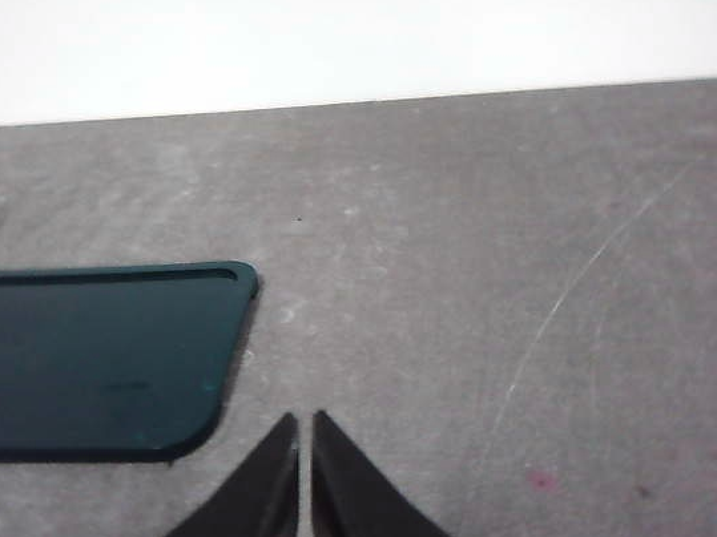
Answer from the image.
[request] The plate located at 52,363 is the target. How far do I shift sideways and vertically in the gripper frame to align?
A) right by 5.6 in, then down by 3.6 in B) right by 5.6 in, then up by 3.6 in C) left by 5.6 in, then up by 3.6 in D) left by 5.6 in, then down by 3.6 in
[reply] D
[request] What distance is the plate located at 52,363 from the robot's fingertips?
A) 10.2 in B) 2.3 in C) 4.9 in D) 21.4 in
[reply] A
